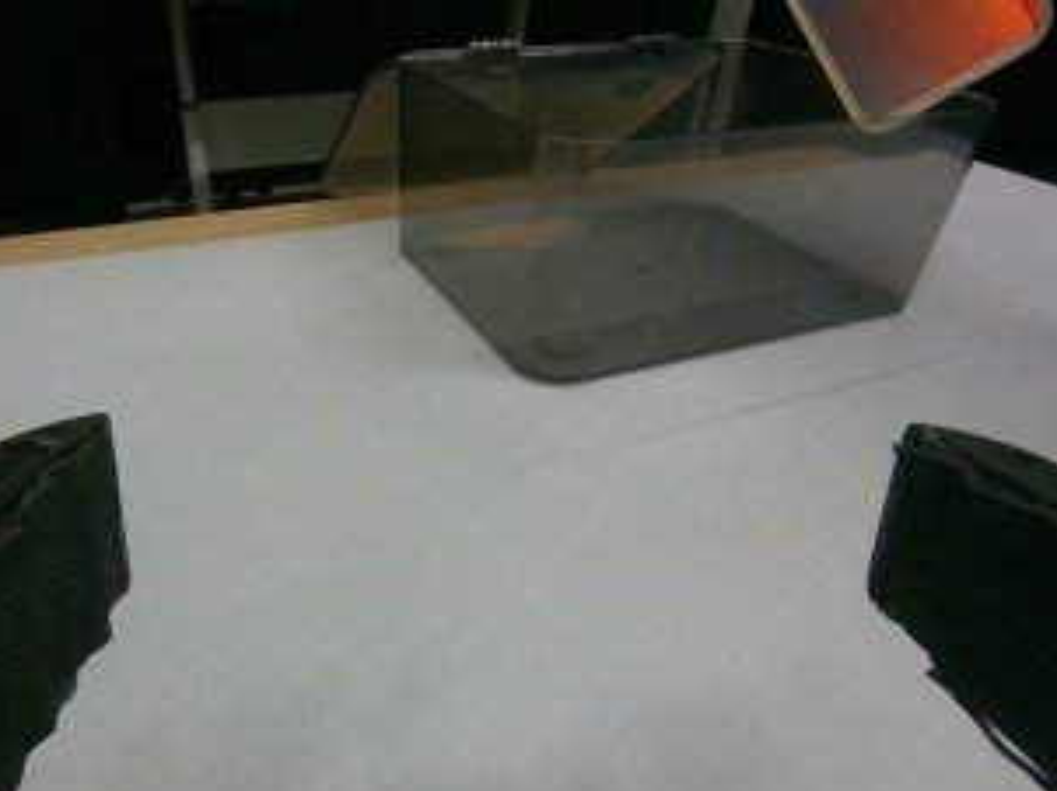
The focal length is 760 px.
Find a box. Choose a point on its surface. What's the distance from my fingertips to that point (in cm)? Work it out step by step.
Where the fingertips would meet: at (492, 471), depth ~ 11.4 cm
Box: at (659, 215), depth ~ 28.3 cm
Forward = object depth - fingertip depth = 28.3 - 11.4 = 16.9 cm
Right of the fingertips ~ 7.7 cm
Down from the fingertips ~ -8.4 cm
Straight-line distance = sqrt(forward**2 + right**2 + down**2) = sqrt(16.9**2 + 7.7**2 + (-8.4)**2) = 20.4 cm
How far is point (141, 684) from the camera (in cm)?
19.5
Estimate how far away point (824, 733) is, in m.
0.189
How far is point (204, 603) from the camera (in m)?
0.217
